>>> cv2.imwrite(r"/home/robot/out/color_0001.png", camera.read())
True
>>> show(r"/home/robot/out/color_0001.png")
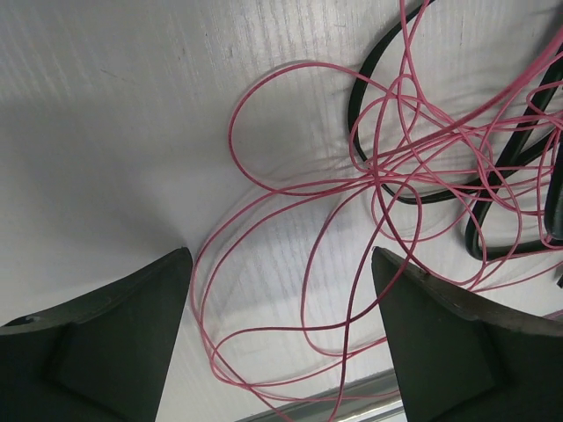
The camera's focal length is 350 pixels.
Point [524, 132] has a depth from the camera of 154 mm.
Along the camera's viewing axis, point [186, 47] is 114 mm out.
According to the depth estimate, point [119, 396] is 87 mm from the camera.
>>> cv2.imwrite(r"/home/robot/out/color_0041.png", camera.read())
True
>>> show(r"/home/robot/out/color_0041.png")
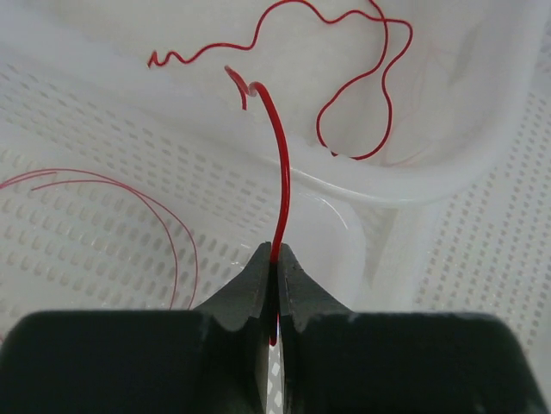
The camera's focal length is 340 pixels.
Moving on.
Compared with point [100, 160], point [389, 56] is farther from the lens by 69 mm.
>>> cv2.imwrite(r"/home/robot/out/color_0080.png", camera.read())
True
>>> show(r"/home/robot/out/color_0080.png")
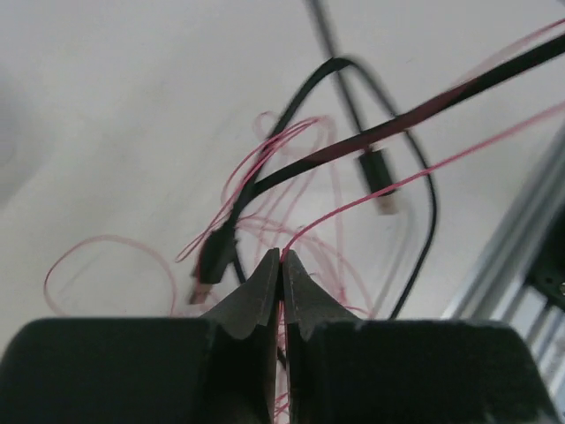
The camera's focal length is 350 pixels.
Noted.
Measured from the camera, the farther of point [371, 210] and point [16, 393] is point [371, 210].
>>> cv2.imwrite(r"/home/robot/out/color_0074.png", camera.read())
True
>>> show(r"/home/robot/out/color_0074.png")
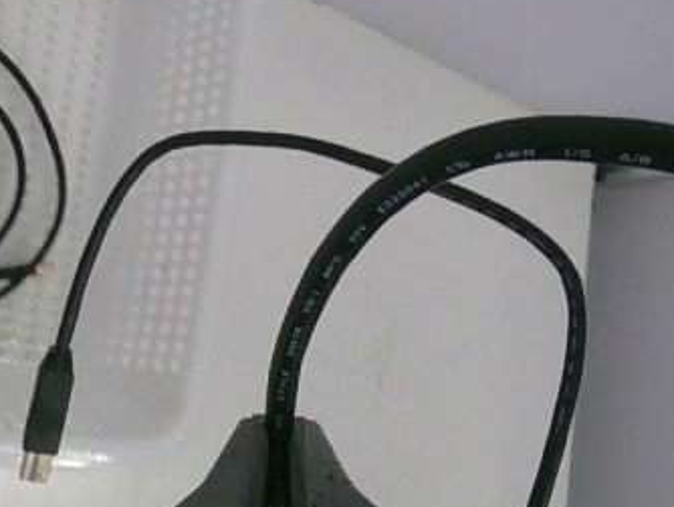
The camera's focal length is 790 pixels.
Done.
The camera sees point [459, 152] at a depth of 103 mm.
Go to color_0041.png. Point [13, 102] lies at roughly 212 mm from the camera.
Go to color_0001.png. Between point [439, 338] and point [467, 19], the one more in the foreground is point [439, 338].
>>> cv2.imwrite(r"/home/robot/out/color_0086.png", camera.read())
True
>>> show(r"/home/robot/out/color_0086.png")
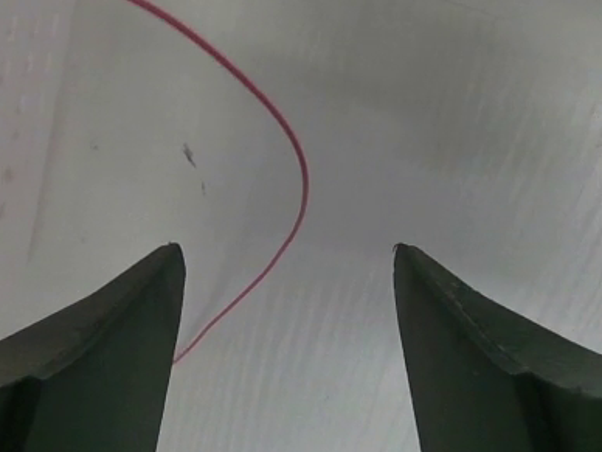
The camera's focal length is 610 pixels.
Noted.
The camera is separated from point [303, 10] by 167 mm.
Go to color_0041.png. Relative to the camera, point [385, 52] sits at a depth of 312 mm.
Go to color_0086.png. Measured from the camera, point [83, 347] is 86 mm away.
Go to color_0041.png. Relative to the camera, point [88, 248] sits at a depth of 246 mm.
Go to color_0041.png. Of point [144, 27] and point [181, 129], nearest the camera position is point [181, 129].
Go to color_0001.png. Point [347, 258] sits 176 mm from the camera.
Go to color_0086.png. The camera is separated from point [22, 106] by 157 mm.
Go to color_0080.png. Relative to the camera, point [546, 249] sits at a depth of 355 mm.
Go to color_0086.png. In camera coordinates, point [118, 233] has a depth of 202 mm.
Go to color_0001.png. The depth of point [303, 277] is 175 mm.
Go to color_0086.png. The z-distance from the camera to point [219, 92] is 180 mm.
